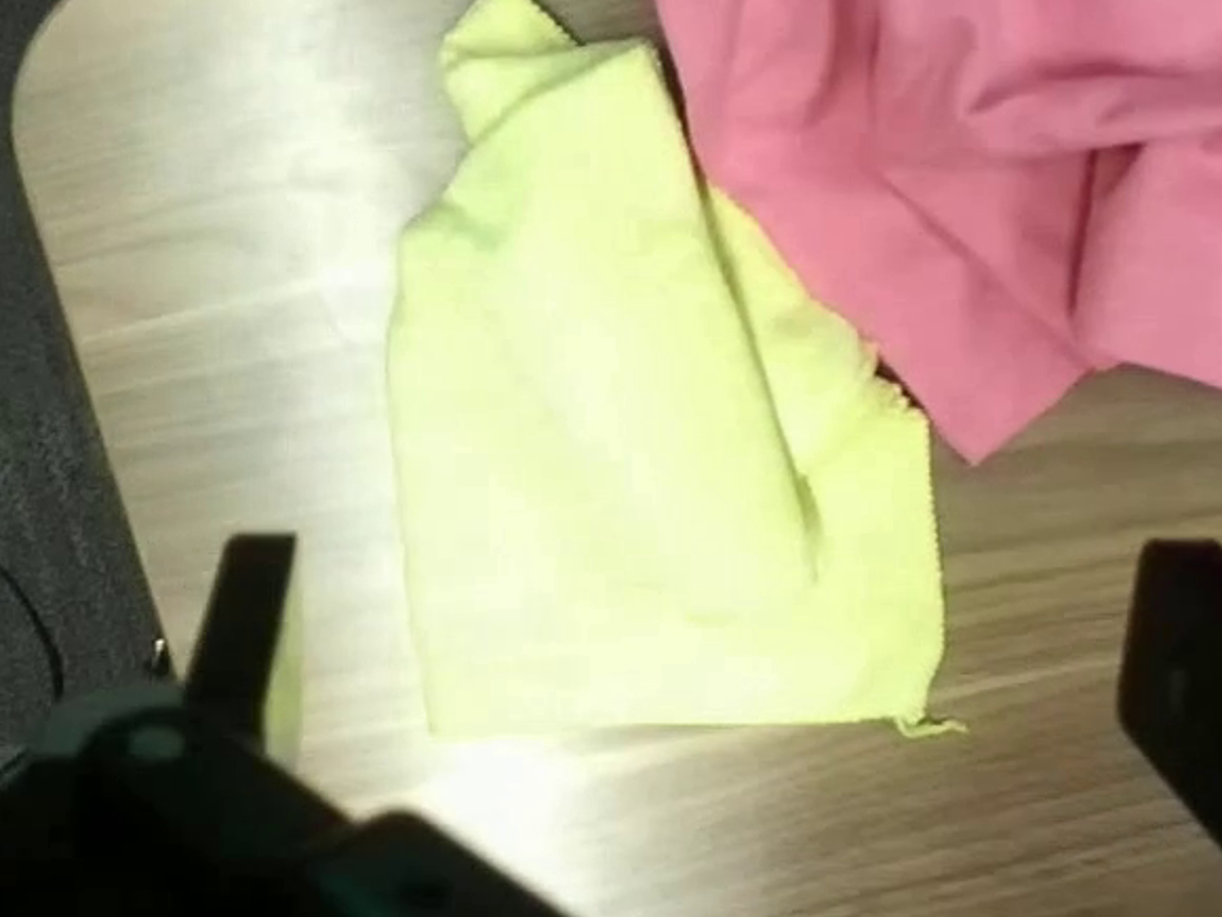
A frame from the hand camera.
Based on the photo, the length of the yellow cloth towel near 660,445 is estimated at 8.0 inches.
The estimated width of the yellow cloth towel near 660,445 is 5.5 inches.
